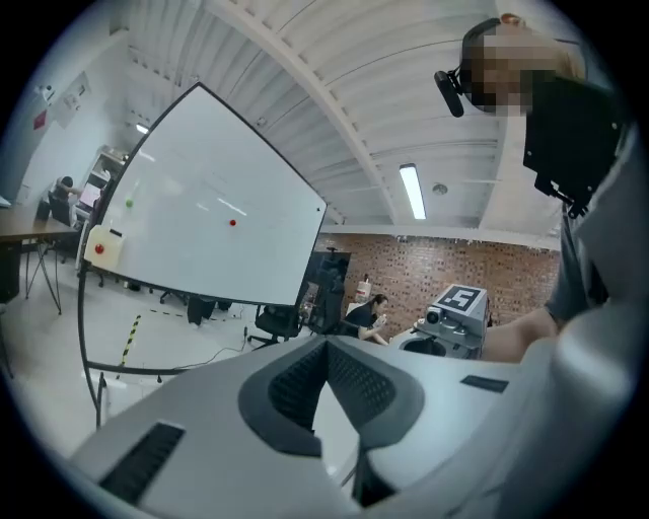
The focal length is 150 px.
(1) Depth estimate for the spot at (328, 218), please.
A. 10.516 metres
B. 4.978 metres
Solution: B
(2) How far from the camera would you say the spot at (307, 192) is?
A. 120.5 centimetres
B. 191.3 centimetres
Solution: A
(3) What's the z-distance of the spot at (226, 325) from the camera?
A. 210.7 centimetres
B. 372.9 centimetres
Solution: A
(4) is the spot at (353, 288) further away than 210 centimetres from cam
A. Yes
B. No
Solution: A
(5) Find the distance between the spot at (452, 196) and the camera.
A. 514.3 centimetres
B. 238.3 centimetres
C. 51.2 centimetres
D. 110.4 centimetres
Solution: B
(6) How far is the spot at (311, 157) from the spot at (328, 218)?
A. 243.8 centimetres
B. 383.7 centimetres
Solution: A
